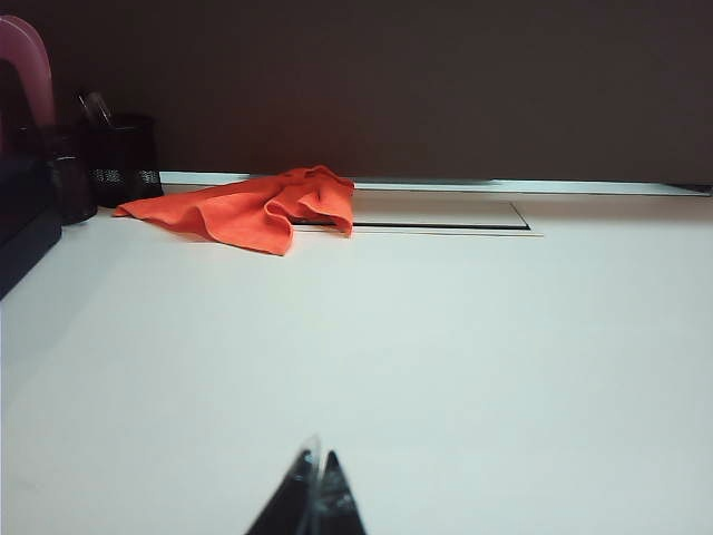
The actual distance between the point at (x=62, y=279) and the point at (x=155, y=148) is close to 24cm.
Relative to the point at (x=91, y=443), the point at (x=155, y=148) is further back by 34cm.
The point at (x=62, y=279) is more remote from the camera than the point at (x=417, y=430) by 16cm.
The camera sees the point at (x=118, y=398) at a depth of 34cm.
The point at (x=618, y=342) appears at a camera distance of 41cm.
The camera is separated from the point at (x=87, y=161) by 60cm.
